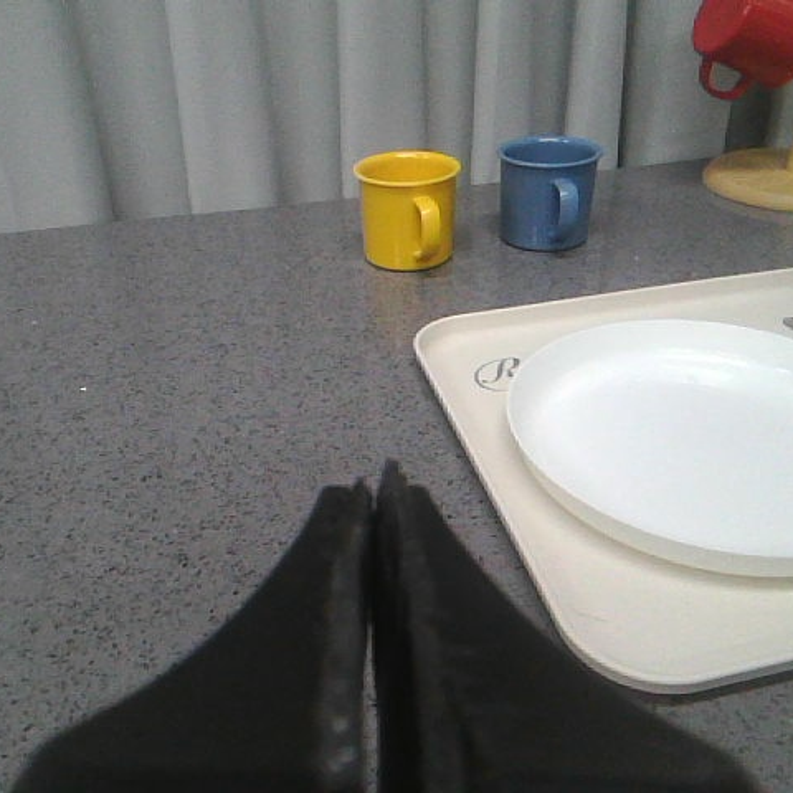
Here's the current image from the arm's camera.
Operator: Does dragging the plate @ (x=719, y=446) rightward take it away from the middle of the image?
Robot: yes
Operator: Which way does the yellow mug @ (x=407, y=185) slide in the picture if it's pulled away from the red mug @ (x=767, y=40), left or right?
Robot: left
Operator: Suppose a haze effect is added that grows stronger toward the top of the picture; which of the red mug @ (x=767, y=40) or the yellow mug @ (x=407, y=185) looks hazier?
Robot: the red mug
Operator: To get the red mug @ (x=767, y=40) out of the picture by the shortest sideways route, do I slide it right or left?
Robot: right
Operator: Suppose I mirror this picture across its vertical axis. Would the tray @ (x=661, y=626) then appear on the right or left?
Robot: left
